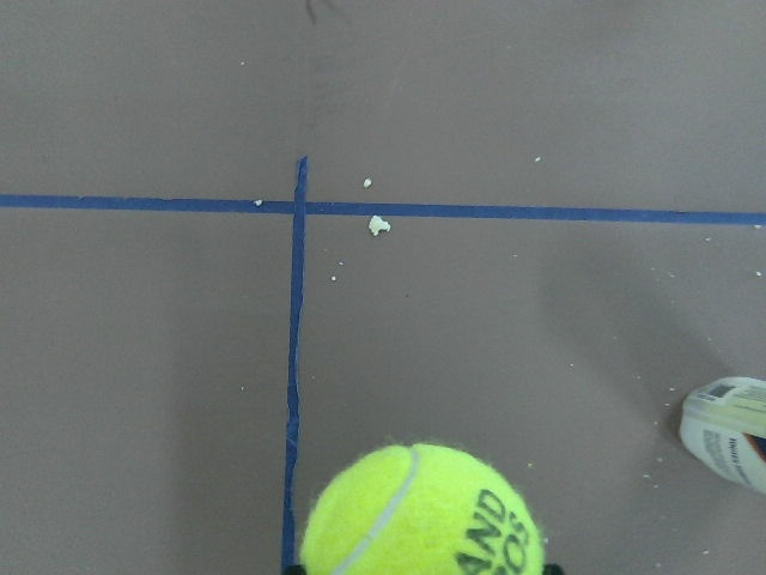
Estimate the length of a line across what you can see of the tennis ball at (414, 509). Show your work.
Real size ≈ 5.7 cm
Opposite edges: (314, 509), (527, 509)
Size in pixels = 527 - 314 = 213 px
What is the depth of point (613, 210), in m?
0.406
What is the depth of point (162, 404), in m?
0.381
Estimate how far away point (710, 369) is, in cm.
40.5
